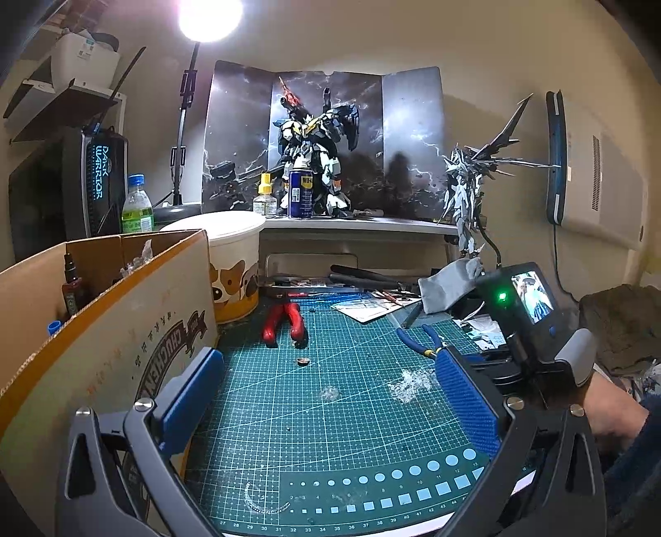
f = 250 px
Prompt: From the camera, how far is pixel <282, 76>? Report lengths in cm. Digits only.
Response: 48.5

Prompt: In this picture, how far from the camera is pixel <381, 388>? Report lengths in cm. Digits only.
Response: 24.9

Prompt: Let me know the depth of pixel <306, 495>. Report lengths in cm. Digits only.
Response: 13.2

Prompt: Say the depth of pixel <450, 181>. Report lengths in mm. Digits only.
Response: 472

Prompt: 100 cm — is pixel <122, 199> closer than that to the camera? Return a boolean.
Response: True

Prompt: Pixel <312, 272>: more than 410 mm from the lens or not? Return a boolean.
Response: True

